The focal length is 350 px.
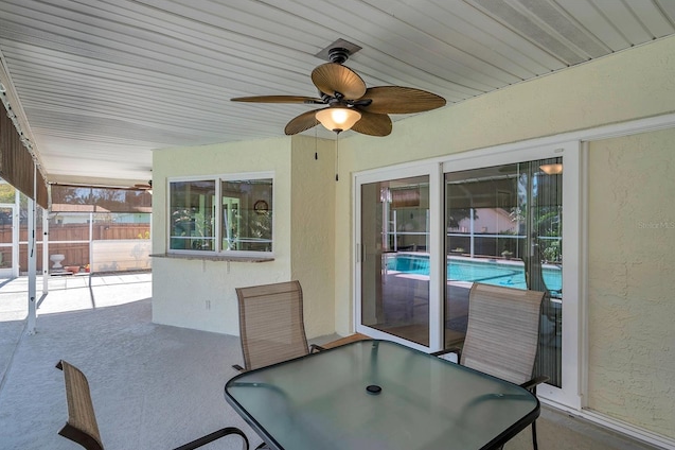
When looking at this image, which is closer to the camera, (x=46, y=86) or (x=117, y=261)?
(x=46, y=86)

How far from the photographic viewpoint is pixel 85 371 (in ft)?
10.9

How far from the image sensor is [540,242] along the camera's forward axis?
105 inches

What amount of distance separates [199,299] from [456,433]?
13.4 feet

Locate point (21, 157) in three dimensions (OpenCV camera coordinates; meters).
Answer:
(-3.11, -0.66, 3.42)

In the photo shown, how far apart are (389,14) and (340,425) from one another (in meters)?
1.94

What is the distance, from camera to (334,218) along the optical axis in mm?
4453

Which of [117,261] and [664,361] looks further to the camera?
[117,261]

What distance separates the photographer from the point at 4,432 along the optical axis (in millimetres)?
2352

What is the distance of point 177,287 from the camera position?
479 cm

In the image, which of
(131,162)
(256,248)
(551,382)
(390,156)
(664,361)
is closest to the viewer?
(664,361)

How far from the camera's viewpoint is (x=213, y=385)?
3.03 meters

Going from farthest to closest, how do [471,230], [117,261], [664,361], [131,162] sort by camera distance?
1. [117,261]
2. [131,162]
3. [471,230]
4. [664,361]

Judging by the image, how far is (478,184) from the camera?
306cm

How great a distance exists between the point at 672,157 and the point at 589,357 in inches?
54.6

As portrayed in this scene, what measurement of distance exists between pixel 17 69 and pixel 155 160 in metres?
2.53

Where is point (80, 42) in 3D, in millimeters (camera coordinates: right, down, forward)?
(-1550, -1094, 2088)

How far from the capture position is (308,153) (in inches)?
168

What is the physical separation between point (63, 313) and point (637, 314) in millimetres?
7084

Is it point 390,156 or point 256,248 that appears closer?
point 390,156

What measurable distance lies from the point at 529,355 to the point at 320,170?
3089mm

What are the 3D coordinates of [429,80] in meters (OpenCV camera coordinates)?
(0.70, -1.10, 2.64)

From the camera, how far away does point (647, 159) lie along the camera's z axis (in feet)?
7.13
